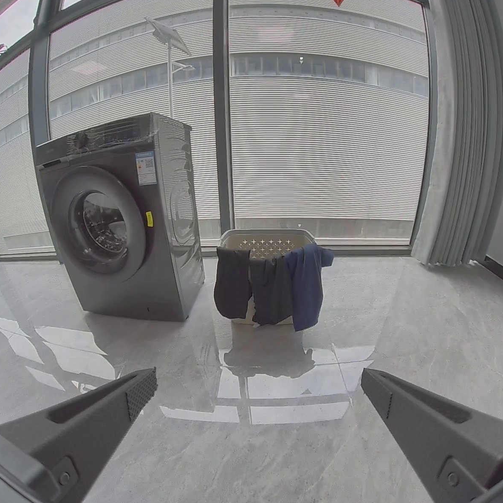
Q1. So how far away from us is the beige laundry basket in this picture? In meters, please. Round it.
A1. 1.02 m

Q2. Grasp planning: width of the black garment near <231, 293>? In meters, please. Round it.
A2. 0.12 m

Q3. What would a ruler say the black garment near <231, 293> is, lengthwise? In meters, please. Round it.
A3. 0.25 m

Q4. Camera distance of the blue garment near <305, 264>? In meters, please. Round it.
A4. 0.75 m

